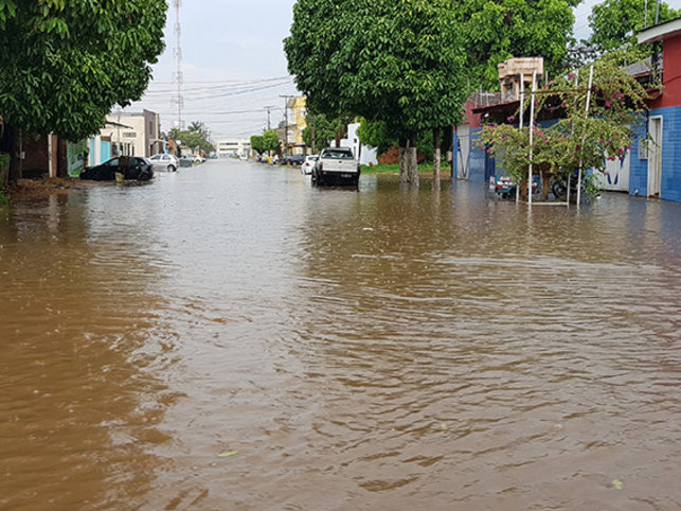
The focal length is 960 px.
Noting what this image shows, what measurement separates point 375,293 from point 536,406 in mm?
4278

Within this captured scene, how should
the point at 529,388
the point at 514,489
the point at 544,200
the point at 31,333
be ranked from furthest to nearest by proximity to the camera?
the point at 544,200
the point at 31,333
the point at 529,388
the point at 514,489

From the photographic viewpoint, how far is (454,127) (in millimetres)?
47582

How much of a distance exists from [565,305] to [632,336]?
4.69ft

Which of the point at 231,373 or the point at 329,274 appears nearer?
the point at 231,373

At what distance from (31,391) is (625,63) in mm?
30543

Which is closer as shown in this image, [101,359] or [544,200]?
[101,359]

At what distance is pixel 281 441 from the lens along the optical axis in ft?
16.0

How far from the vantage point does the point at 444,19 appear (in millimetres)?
37148

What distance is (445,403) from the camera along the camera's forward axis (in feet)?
18.5

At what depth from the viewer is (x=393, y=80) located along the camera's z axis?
36.5 meters

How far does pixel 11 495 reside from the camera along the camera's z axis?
4023 mm

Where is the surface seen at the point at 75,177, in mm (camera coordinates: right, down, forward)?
(-13957, -4110, 49577)

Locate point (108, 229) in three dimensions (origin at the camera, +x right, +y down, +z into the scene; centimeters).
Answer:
(-419, -47, 1705)

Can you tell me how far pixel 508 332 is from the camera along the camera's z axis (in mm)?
7776

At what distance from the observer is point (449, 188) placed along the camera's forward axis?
37398 millimetres

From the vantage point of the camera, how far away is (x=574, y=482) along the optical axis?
14.3ft

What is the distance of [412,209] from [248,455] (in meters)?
18.9

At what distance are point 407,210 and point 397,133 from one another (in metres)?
19.1

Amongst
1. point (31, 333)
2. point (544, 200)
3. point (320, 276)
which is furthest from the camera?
point (544, 200)

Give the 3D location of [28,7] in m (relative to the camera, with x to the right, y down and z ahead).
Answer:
(-4.42, -3.51, 13.26)

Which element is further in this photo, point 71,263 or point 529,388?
point 71,263

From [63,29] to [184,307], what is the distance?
233 inches
